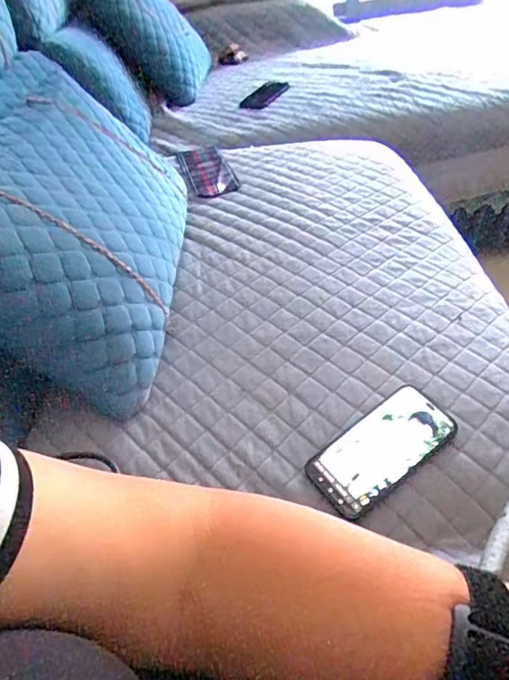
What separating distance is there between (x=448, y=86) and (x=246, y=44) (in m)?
0.753

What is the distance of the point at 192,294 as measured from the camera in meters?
0.749

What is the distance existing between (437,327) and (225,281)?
30.4 cm

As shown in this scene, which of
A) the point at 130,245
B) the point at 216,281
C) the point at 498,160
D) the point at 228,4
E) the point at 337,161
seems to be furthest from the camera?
the point at 228,4

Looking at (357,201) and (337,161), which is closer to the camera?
(357,201)

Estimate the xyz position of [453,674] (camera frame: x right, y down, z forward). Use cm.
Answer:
(8.5, 14.3, 22.1)

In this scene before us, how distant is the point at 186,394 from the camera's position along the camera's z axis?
62.0 centimetres

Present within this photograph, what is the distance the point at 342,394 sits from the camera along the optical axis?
1.962 ft

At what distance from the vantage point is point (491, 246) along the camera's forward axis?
150.6cm

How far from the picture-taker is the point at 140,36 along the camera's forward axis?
1244mm

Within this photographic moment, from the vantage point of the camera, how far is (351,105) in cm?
134.8

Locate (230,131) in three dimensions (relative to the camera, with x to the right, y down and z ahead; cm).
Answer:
(-5.9, -52.1, 128.9)

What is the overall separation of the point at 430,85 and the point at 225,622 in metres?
1.487

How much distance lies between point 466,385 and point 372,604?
0.420m

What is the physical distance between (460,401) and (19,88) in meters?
0.833

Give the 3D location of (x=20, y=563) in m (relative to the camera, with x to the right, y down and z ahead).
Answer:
(-0.079, 0.075, 0.173)

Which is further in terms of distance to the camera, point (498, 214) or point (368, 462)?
point (498, 214)

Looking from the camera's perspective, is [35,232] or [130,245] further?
[130,245]

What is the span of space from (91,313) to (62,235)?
96mm

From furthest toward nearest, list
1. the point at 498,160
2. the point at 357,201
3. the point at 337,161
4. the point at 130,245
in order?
the point at 498,160 → the point at 337,161 → the point at 357,201 → the point at 130,245

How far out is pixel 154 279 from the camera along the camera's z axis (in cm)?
67.8

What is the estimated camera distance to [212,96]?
56.31 inches

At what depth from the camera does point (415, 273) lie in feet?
2.512
